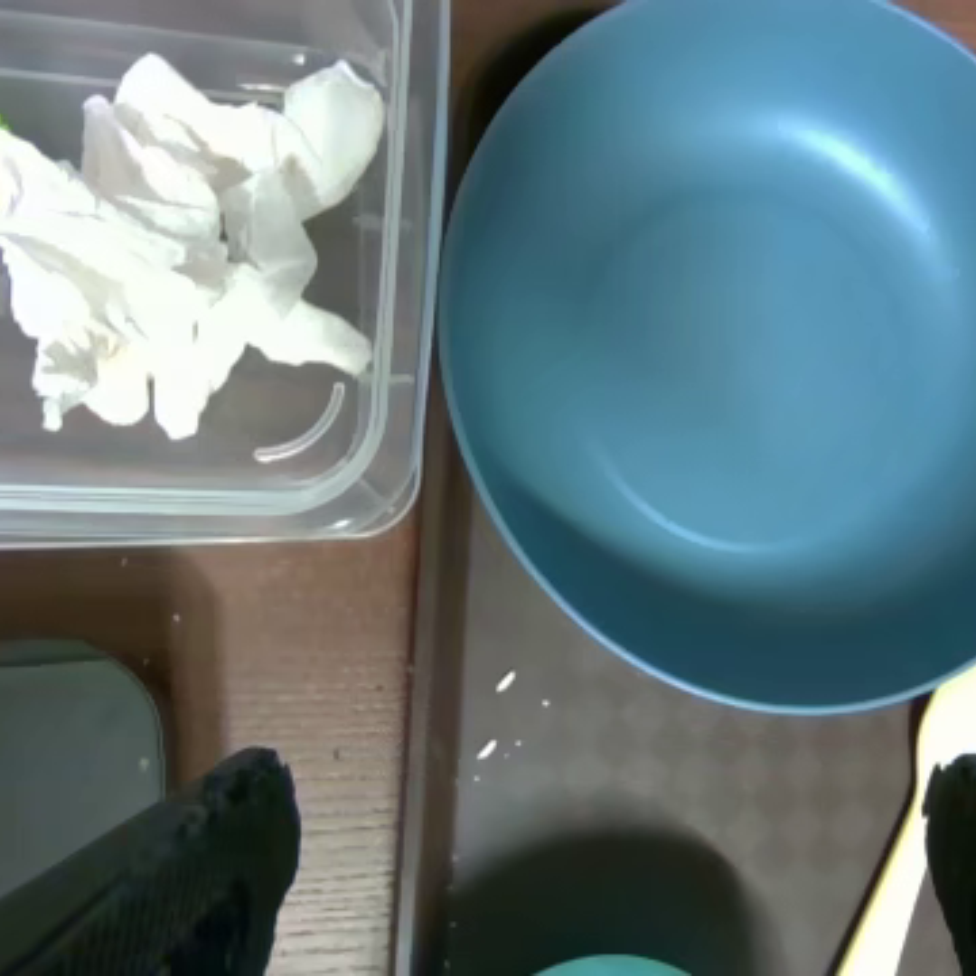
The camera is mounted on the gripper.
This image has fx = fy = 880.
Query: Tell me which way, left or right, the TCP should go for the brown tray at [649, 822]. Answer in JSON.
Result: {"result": "right"}
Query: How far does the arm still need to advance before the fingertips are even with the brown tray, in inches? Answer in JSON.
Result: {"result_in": 4.9}
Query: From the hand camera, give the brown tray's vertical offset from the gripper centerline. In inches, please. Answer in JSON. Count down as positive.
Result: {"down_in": 5.3}
